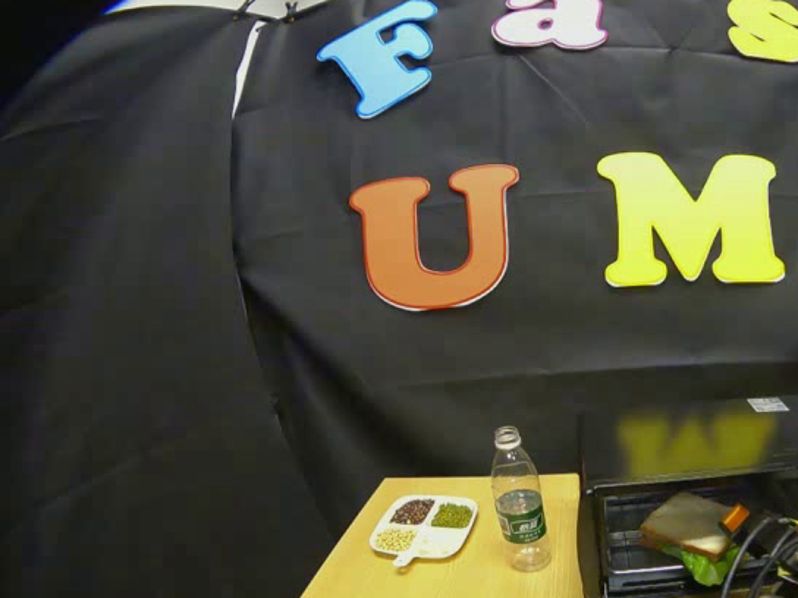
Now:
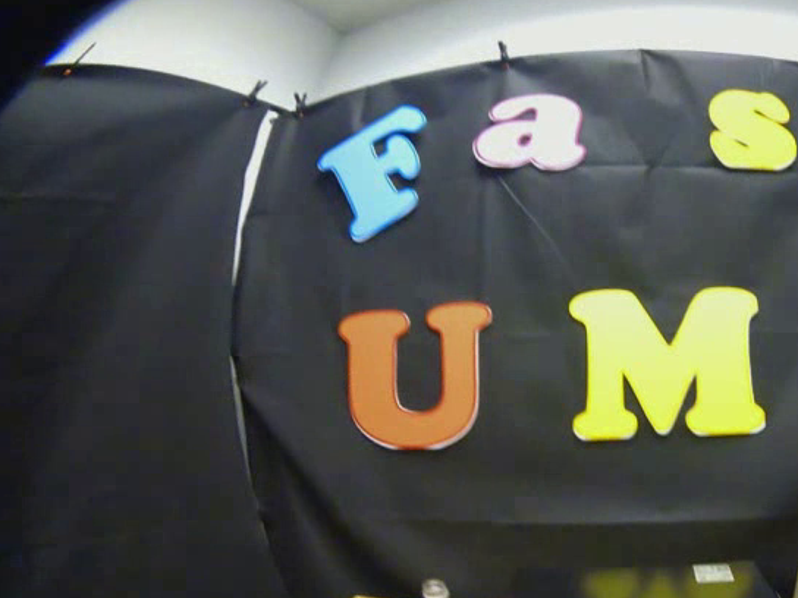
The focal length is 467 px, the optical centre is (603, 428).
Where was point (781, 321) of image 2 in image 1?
[796, 187]
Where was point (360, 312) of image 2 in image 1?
[373, 182]
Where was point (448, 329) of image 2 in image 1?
[473, 189]
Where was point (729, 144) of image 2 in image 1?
[747, 37]
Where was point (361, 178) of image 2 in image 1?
[367, 62]
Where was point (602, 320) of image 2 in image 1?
[630, 177]
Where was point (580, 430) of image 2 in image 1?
[611, 277]
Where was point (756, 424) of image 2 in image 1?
[777, 274]
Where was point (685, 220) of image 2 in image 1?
[707, 97]
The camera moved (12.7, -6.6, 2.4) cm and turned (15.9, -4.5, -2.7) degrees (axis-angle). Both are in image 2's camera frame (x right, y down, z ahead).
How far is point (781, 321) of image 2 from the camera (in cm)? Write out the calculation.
Same point in image 1: (796, 187)
Lens distortion: too large to triangulate
Depth by eye ~ 78.0 cm
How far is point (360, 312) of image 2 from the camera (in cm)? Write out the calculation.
Same point in image 1: (373, 182)
Lens distortion: too large to triangulate
Depth by eye ~ 78.4 cm
